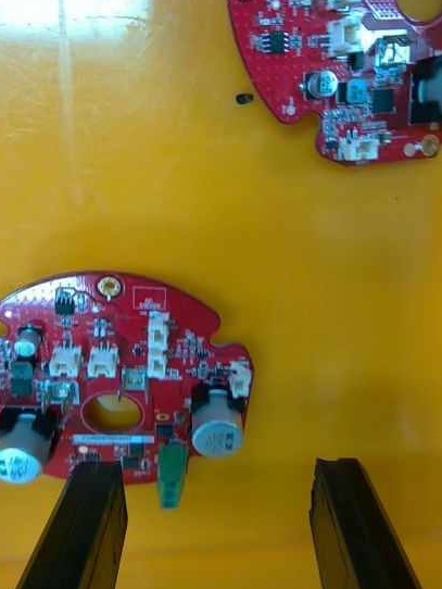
[request] please estimate depth for the circuit board located at (114, 380)
Reply in plain English.
[reply] 14.2 cm.
[request] Would you say the spot at pixel (298, 145) lies more than 22 cm from where the camera is?
[reply] nope
[request] What's the depth to the spot at pixel (185, 470)? Reply in plain English.
[reply] Maybe 15.6 cm.
[request] What's the distance between the spot at pixel (118, 424) and the circuit board located at (114, 380)? Reply in plain English.
[reply] Roughly 2.1 cm in a straight line.
[request] Tell me how far into the scene the spot at pixel (126, 19) sits, measured from the camera. Reply in plain English.
[reply] Maybe 11.2 cm.
